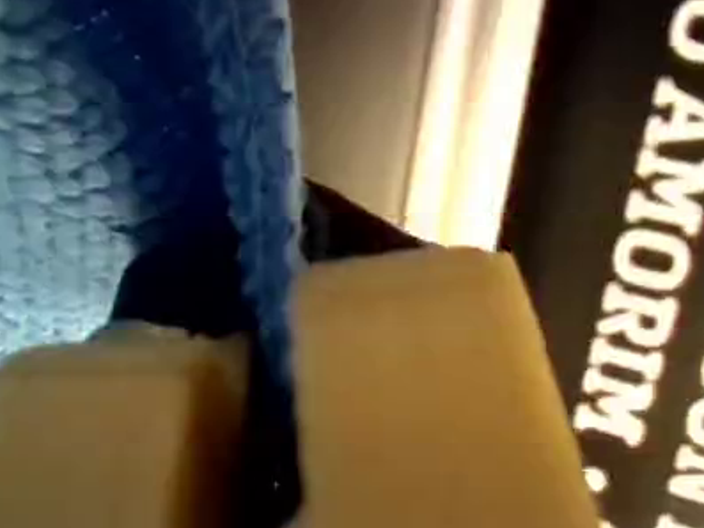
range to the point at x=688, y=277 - 34.7 cm
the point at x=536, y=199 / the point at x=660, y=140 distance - 5.2 cm
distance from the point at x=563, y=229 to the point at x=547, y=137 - 3.7 cm
